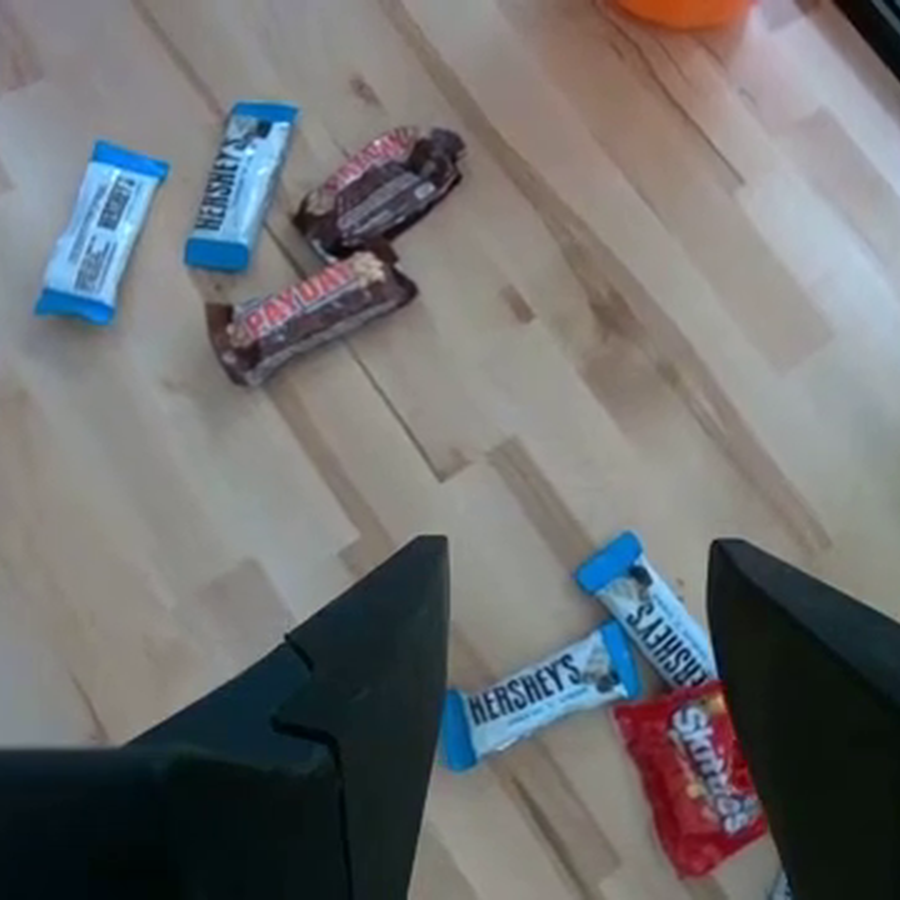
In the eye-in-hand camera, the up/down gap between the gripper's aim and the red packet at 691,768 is 0.200 m down.
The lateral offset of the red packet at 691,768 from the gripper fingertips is 0.062 m right.
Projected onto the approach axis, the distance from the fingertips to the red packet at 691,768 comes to 0.184 m.
